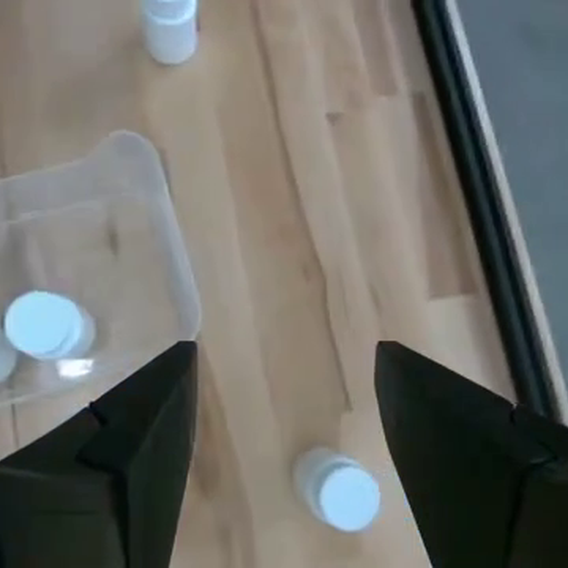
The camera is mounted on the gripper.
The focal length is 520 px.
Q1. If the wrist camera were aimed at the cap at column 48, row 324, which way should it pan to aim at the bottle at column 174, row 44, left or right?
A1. right

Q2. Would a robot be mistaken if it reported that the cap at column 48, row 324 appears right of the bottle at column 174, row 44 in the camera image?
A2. yes

